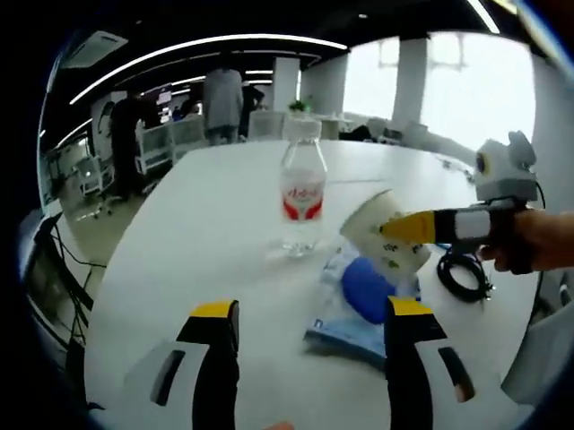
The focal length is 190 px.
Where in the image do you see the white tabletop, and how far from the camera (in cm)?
[206,233], 29.1 cm

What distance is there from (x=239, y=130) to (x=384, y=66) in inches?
115.57

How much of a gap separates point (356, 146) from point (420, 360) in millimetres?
1071

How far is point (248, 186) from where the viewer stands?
1.469 feet

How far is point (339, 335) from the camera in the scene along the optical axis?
0.15m

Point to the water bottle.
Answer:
(302, 197)

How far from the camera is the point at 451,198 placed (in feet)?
1.67

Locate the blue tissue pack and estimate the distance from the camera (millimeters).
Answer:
[359, 300], 197 millimeters

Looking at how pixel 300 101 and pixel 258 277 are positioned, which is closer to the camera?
pixel 258 277

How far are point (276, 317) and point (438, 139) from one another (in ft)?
9.56

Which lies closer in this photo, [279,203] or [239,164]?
[279,203]

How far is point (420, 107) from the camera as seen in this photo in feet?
7.03

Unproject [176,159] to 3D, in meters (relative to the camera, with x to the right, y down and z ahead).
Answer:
(-1.542, -0.736, 1.801)

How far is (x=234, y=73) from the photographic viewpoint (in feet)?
4.69

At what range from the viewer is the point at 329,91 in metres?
4.21

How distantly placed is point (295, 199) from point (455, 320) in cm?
26.7

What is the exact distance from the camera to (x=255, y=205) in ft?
1.23

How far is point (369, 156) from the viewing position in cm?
80.9

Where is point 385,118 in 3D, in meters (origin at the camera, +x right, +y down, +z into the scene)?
(1.462, -1.873, 2.916)

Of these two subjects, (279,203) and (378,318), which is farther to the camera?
(279,203)
